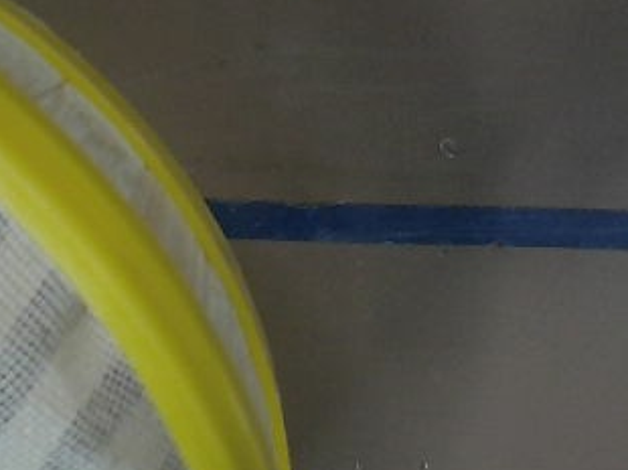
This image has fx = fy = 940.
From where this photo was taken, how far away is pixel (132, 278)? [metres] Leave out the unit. 0.112
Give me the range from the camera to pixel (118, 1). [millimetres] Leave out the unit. 213
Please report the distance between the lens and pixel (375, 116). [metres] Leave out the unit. 0.228
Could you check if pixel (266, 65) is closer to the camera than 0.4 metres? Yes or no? yes
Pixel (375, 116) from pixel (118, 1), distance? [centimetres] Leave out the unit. 6.6
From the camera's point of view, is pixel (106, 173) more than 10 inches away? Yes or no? no
